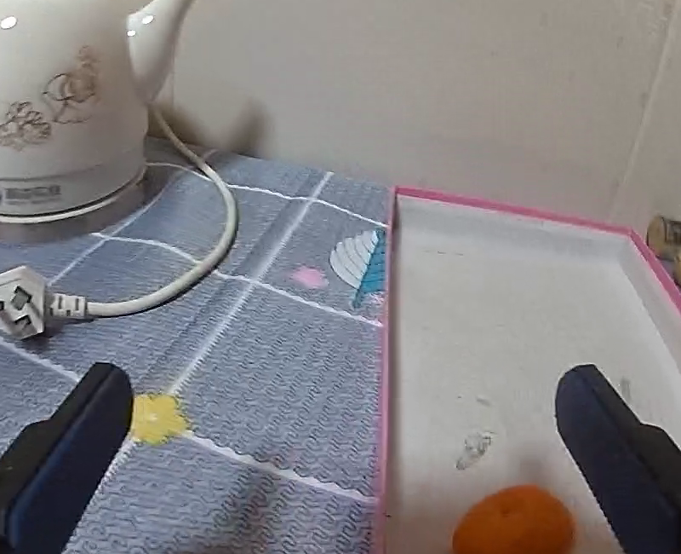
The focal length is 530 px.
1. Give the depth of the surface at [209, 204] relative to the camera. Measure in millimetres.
352 millimetres or so.
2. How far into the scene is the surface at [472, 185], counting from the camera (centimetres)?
I'd say 41.5 centimetres.
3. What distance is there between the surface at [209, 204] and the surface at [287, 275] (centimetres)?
The distance is about 9.3 centimetres.
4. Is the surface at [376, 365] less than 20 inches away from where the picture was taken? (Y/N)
Y
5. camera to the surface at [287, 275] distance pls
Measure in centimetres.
That's 30.0 centimetres.
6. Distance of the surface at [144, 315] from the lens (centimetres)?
Around 25.2 centimetres.
